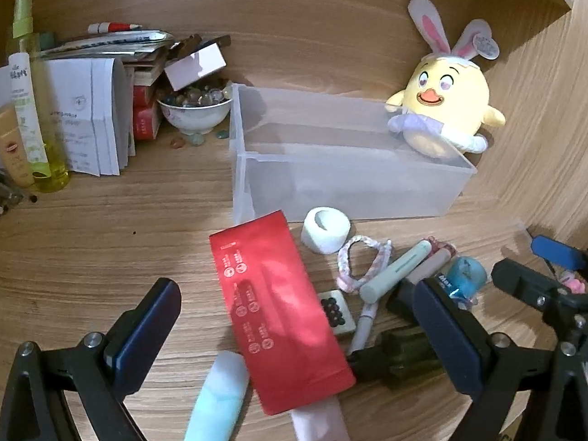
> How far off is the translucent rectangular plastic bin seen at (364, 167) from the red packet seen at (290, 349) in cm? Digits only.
15.4
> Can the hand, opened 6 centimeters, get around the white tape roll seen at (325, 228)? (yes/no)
Yes.
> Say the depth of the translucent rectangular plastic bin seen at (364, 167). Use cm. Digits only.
22.8
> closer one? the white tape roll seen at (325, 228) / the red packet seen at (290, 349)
red packet
